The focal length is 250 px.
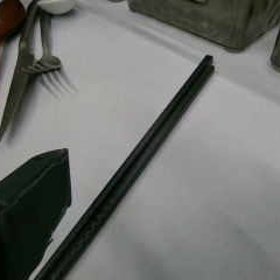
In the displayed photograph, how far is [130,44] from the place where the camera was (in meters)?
0.239

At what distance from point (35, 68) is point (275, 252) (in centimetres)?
21.7

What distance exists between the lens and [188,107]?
0.176 metres

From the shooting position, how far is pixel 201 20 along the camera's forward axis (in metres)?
0.215

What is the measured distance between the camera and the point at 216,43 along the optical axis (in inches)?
8.60

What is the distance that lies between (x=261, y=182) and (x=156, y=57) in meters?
0.138

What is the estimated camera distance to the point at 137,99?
0.189 metres

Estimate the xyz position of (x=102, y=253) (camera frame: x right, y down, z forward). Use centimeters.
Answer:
(-1.8, 5.4, 12.2)

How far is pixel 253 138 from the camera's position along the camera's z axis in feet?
0.495

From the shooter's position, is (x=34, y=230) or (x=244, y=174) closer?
(x=34, y=230)

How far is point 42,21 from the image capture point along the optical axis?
11.19 inches

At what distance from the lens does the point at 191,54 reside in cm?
21.6

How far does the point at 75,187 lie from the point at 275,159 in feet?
0.380

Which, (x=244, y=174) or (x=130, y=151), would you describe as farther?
(x=130, y=151)

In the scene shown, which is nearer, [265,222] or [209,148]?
[265,222]

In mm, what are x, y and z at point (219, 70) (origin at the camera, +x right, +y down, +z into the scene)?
(64, -55, 197)

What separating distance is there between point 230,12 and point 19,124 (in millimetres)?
179

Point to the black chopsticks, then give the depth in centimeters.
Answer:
[145, 154], 15.3 centimeters
